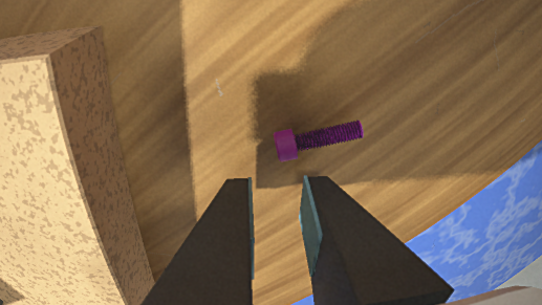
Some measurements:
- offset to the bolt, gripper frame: Right: 11 mm; up: 19 mm; forward: 4 mm
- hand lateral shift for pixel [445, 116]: Right: 60 mm
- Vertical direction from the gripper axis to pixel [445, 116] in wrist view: Up
